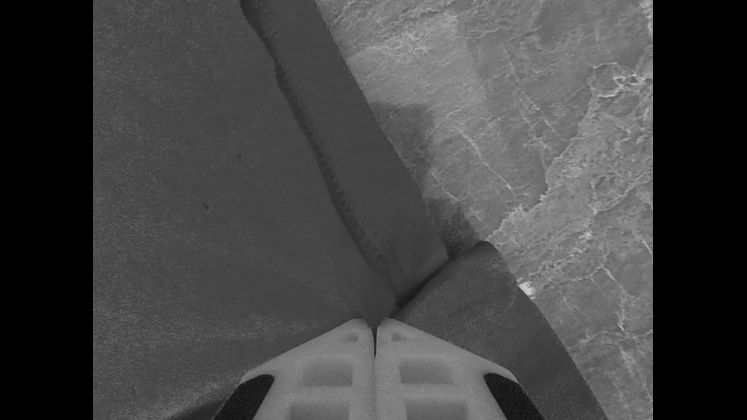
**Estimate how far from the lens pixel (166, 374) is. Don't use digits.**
One hundred twenty-seven millimetres.

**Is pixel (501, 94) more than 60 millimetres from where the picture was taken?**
Yes.

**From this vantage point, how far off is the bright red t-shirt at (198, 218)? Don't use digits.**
One hundred eighteen millimetres.

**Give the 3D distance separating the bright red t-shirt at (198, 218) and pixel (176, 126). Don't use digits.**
Thirty-two millimetres.

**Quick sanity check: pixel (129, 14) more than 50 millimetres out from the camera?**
Yes.

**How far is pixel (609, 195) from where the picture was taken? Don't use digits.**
One hundred ten millimetres.

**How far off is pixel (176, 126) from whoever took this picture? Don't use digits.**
One hundred thirteen millimetres.

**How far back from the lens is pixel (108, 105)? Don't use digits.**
One hundred eleven millimetres.

